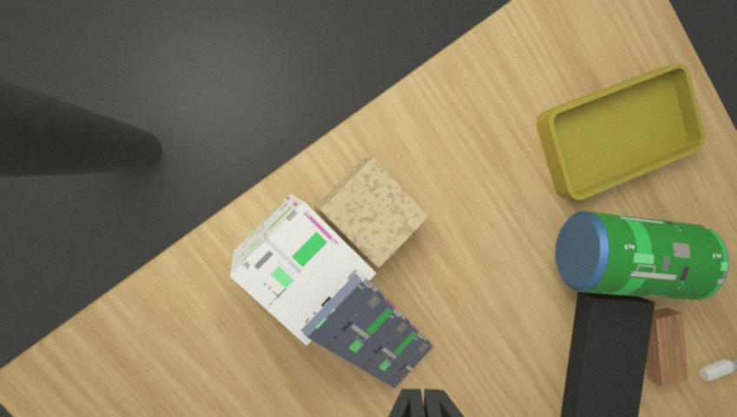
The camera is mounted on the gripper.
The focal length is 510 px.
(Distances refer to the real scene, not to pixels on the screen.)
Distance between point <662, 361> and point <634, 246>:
14.6 cm
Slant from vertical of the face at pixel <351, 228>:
90°
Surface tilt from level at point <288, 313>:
0°
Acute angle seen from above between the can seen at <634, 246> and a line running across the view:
7°
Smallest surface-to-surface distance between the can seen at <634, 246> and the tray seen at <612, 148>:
1.1 cm
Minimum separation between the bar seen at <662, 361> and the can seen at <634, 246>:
2.0 cm
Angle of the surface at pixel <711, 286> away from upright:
61°
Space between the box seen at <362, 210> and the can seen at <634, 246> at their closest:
13.1 cm
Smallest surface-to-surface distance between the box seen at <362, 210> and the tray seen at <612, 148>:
12.7 cm
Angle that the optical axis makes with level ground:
76°
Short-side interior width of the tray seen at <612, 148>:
7.2 cm
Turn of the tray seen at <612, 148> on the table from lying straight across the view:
20°
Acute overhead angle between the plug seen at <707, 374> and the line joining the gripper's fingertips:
15°
